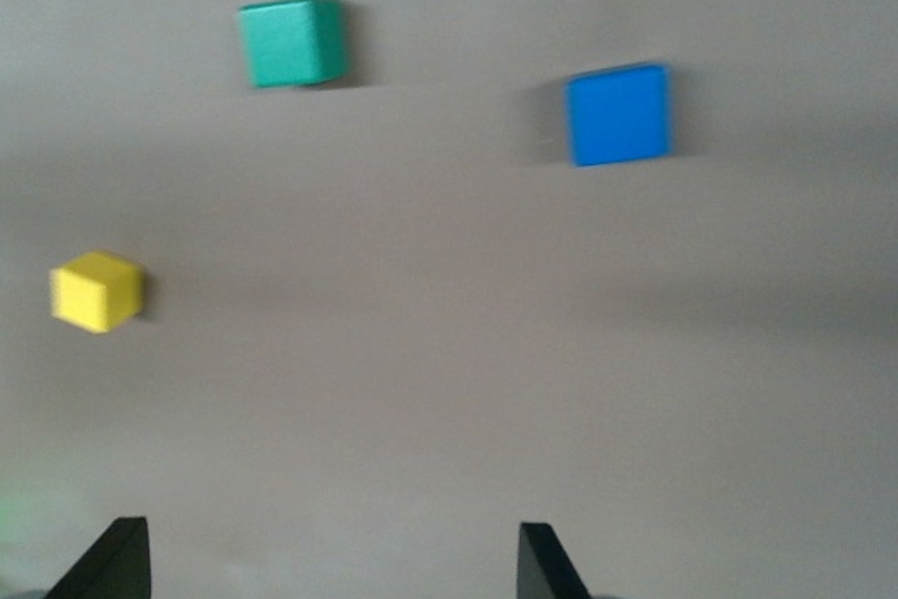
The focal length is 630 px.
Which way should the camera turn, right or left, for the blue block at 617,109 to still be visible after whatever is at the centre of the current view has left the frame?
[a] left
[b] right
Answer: b
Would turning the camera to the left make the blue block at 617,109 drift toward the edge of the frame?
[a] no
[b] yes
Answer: b
